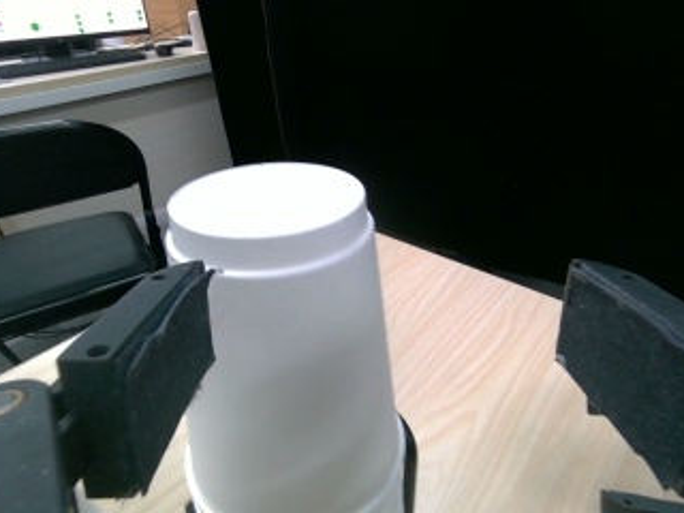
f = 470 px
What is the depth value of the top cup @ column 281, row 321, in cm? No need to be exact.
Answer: 13 cm.
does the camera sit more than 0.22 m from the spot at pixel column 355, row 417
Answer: nope
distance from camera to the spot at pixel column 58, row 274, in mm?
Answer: Depth: 1012 mm.
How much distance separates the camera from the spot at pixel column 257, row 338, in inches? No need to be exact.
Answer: 5 in.
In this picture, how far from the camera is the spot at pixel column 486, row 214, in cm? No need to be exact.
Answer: Somewhere near 116 cm.
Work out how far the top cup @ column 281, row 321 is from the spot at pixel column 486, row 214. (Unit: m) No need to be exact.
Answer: It's about 1.10 m.
